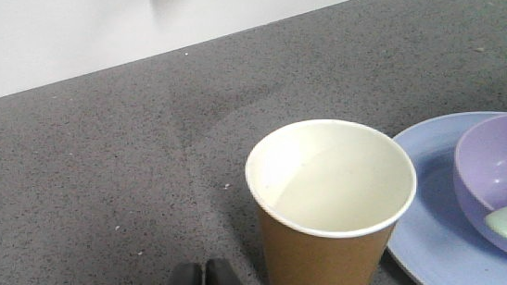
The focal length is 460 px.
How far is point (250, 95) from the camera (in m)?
0.519
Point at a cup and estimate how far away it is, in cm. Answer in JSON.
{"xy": [333, 182], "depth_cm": 29.6}
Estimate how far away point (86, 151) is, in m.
0.483
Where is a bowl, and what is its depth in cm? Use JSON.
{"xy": [481, 149], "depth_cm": 36.7}
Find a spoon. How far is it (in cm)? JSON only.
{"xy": [491, 219], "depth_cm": 27.0}
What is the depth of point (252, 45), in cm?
59.5
